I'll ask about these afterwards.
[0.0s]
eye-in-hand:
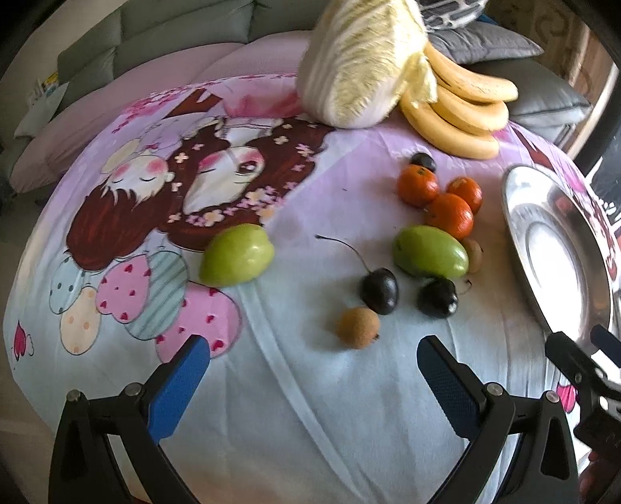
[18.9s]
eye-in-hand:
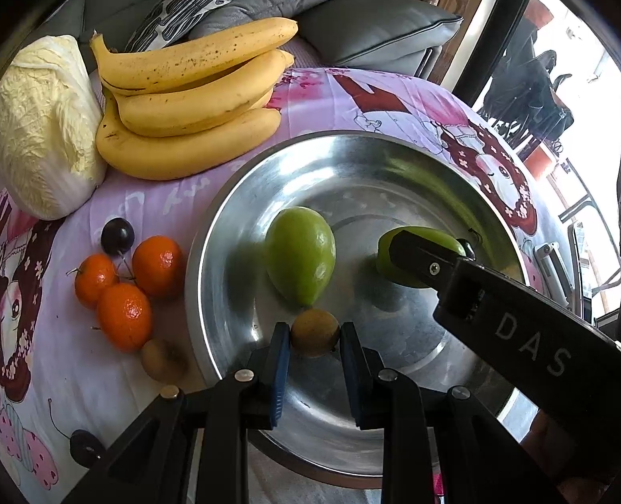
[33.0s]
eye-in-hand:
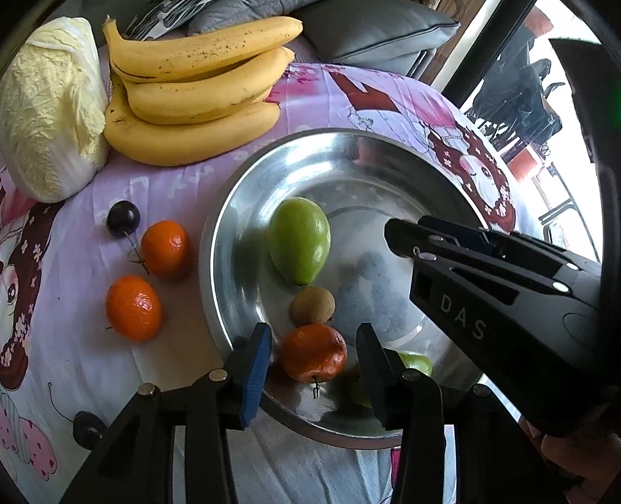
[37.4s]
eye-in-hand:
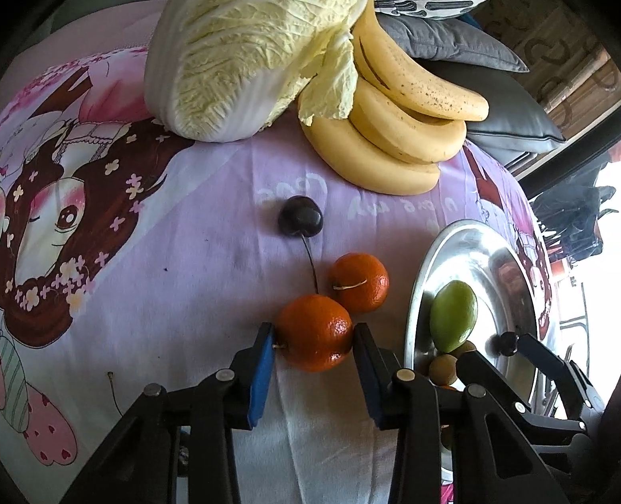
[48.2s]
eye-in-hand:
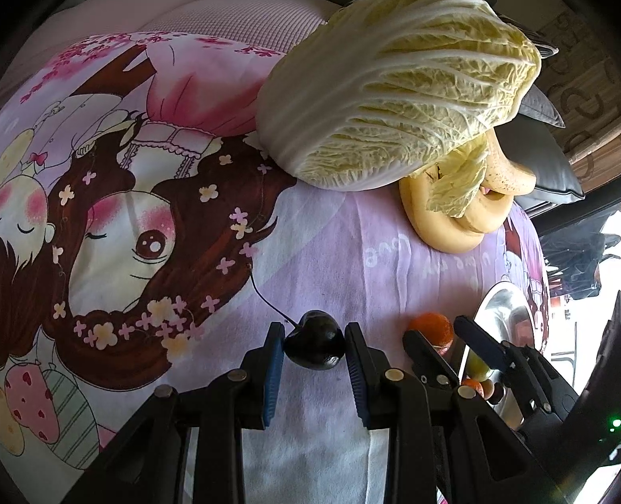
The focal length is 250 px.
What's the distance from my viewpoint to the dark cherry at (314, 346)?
Its depth is about 106 mm.
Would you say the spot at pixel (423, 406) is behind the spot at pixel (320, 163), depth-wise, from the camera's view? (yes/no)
No.
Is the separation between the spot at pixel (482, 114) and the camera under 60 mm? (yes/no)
No.
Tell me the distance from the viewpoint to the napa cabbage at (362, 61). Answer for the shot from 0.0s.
163 mm.
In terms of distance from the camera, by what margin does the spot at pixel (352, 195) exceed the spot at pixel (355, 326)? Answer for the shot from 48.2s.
Roughly 74 mm farther from the camera.
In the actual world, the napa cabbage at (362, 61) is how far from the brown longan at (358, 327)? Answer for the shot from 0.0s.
Straight line: 214 mm.
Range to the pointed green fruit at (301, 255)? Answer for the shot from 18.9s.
123 mm from the camera.
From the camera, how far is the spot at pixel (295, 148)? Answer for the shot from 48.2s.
I'd say 131 mm.
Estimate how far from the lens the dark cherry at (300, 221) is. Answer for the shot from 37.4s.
Roughly 145 mm.
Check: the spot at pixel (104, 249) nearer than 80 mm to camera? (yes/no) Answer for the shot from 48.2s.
No.
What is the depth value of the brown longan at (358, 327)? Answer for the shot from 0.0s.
Its depth is about 131 mm.
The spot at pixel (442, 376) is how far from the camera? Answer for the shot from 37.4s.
Approximately 140 mm.
